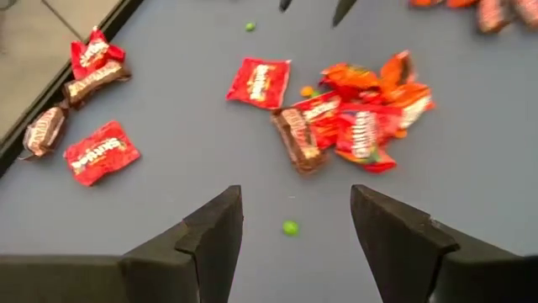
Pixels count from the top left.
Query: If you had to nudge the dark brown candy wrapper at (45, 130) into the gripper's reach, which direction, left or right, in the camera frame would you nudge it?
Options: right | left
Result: right
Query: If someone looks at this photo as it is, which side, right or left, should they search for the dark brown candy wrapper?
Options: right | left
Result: left
